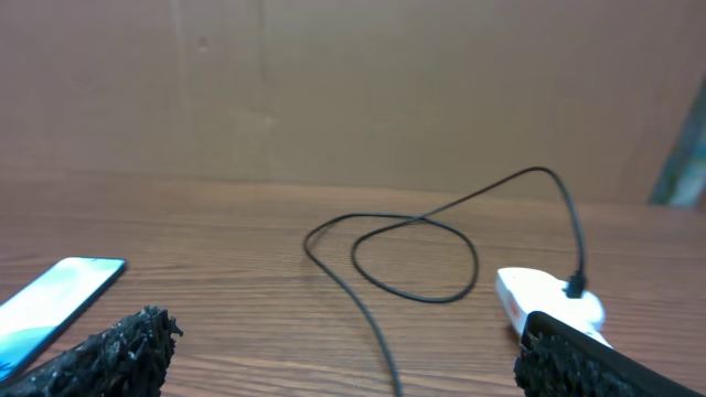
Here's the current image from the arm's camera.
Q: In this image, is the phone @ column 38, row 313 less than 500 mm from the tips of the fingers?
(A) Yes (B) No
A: A
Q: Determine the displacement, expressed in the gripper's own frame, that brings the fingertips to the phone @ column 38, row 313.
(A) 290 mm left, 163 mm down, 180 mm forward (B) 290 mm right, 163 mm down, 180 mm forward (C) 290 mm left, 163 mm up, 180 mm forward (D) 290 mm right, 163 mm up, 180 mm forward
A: A
